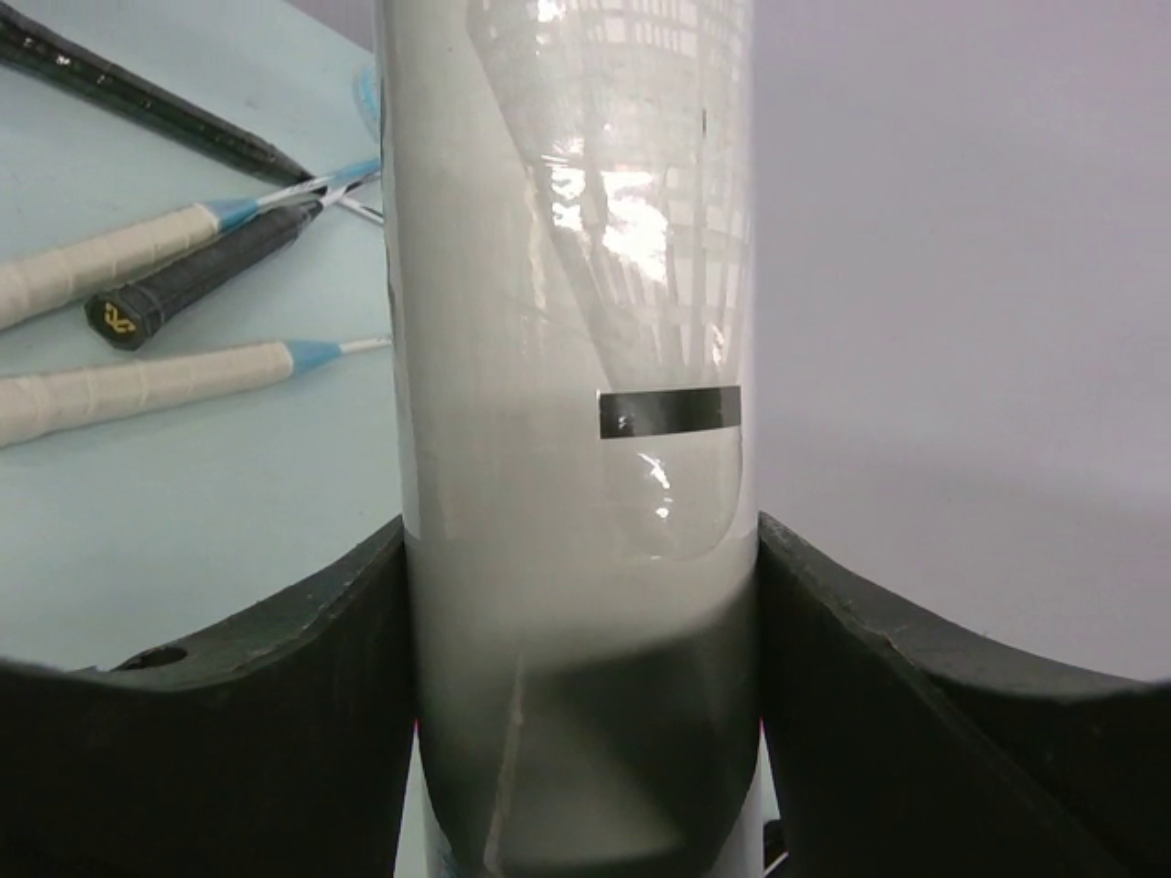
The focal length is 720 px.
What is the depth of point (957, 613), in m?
0.659
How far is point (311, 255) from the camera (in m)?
0.501
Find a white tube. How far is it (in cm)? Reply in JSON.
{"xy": [568, 145], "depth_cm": 9.6}
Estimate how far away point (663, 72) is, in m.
0.099
